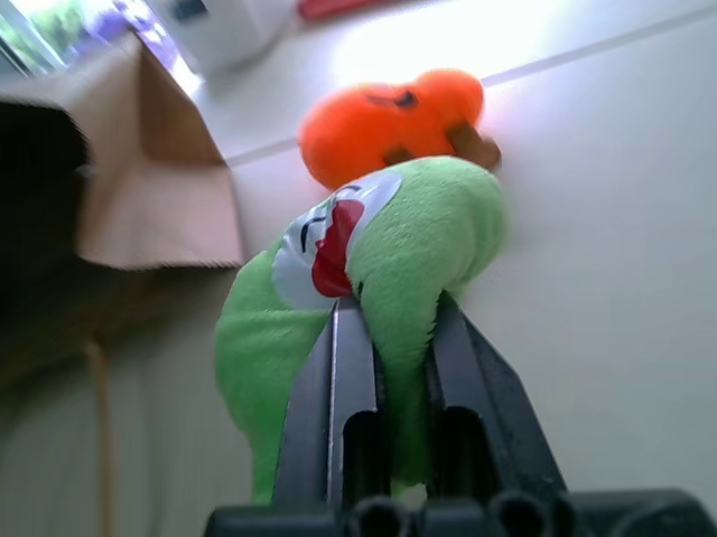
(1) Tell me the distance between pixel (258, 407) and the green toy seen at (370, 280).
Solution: Looks like 4.1 cm.
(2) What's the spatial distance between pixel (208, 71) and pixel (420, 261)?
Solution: About 43.8 cm apart.
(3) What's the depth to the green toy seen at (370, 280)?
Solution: Close to 8.0 cm.
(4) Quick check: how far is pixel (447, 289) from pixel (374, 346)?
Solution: ~2.3 cm
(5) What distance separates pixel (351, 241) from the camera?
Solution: It's roughly 9.4 cm from the lens.
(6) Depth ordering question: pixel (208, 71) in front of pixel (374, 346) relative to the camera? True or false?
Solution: False
